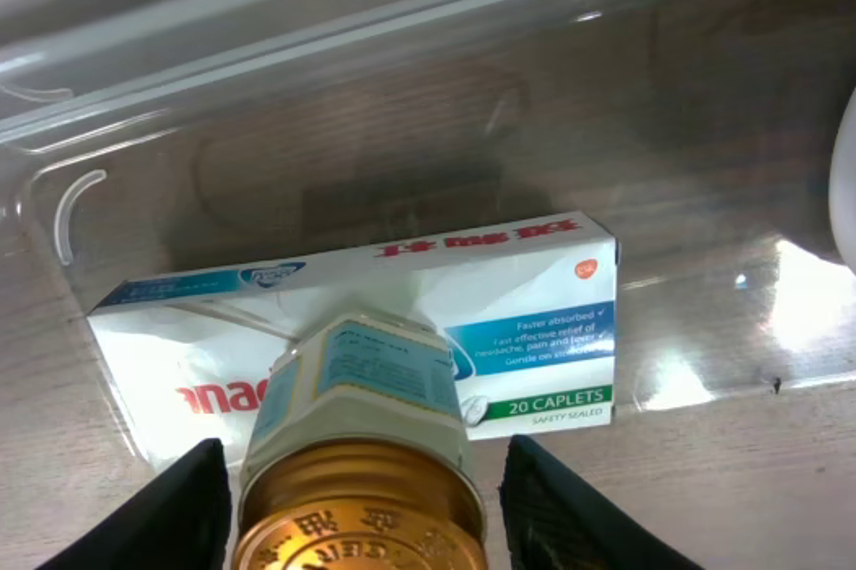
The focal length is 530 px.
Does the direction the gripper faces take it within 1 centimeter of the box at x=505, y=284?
No.
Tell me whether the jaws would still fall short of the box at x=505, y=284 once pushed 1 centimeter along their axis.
Yes.
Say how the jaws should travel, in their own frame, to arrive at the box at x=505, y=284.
Right 0.030 m, up 0.021 m, forward 0.032 m.
